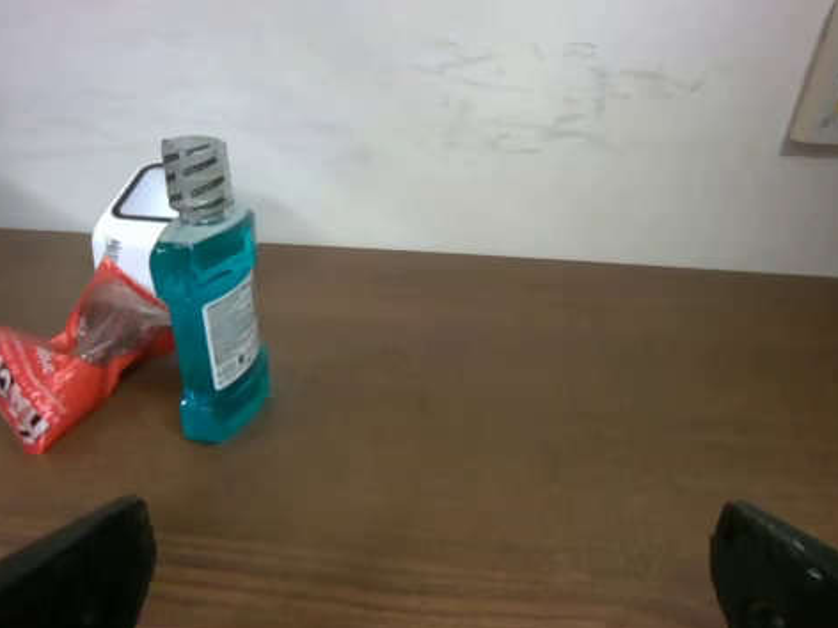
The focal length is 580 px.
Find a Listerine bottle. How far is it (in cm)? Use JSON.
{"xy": [205, 256], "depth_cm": 29.8}
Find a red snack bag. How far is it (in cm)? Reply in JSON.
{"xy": [47, 380], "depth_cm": 34.1}
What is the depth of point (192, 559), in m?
0.28
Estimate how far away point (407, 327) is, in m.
0.49
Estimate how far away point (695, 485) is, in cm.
34.5
